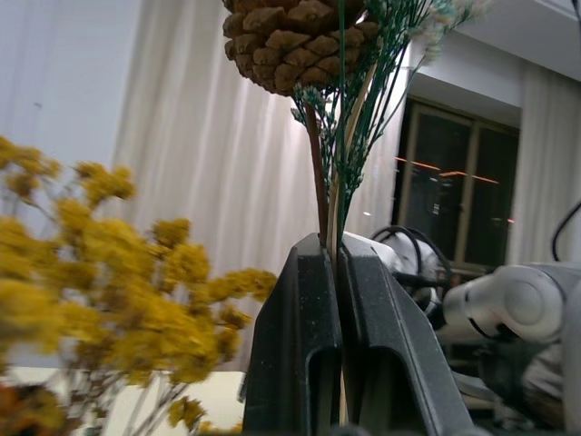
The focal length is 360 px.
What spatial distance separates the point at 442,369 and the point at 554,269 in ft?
1.087

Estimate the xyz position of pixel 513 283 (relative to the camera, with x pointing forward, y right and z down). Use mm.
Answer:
(315, 199, 57)

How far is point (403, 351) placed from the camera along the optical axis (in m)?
0.062

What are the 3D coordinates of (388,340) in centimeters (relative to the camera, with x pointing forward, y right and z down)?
(6.3, 1.7, 2.1)

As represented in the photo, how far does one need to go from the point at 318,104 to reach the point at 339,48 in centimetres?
1.4

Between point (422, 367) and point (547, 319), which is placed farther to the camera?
point (547, 319)

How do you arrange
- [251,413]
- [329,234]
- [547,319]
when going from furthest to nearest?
[547,319] > [329,234] > [251,413]

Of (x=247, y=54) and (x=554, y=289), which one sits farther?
(x=554, y=289)

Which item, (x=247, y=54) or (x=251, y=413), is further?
(x=247, y=54)

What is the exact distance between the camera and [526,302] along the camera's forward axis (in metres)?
0.305

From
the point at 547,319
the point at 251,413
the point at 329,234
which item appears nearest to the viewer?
the point at 251,413

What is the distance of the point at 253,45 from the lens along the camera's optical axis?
0.096 meters

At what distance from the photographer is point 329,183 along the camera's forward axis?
9.2cm

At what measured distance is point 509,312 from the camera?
12.26 inches

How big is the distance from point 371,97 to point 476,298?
0.306m

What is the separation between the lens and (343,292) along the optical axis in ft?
0.242

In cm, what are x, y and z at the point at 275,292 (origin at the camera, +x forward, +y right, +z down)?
(7.2, -0.3, 1.5)

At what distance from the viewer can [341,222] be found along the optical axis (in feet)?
0.287

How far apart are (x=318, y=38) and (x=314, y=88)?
0.039 ft

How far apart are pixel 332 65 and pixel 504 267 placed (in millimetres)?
319

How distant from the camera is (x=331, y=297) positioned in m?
0.068

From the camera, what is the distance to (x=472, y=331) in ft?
1.109

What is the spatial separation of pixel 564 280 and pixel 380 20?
326 mm
